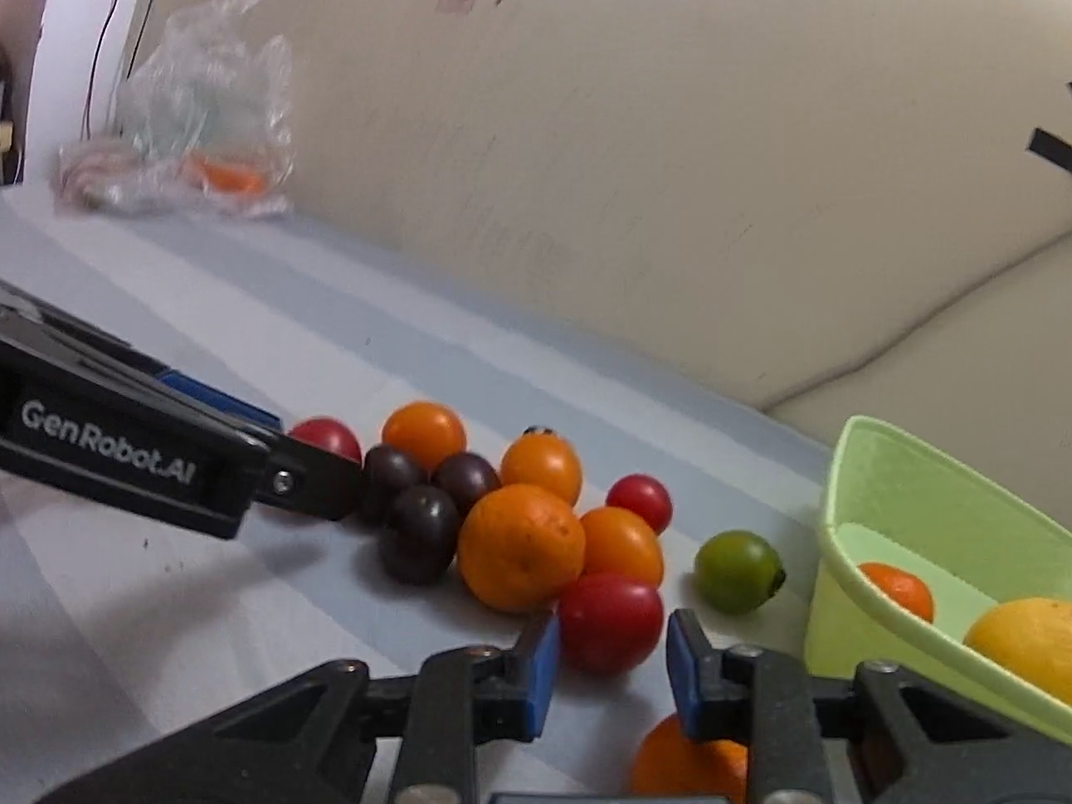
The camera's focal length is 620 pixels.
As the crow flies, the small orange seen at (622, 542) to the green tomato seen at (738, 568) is 4 centimeters.
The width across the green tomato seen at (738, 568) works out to 3 centimeters.
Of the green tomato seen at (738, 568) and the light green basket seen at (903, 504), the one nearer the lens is the green tomato.
